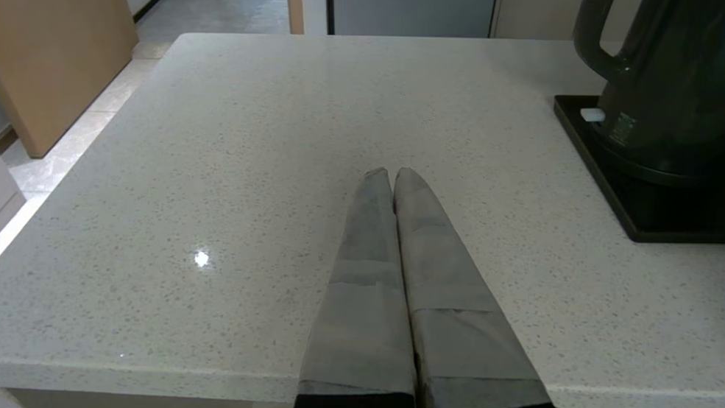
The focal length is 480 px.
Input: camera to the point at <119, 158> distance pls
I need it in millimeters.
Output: 515 mm
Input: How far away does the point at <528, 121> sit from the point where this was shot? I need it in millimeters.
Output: 580 mm
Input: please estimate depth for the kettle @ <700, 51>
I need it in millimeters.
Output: 408 mm
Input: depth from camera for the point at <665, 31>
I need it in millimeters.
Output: 418 mm
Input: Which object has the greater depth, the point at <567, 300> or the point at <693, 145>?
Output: the point at <693, 145>
